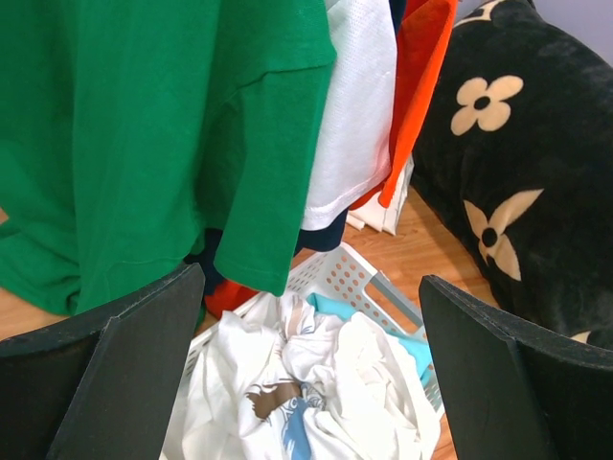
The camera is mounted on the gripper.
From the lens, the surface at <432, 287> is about 13.4cm away.
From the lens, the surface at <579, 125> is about 50.4cm away.
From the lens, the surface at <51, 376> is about 6.4cm away.
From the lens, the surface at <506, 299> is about 58.2cm away.
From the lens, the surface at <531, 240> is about 52.7cm away.
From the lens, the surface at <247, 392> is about 31.1cm away.
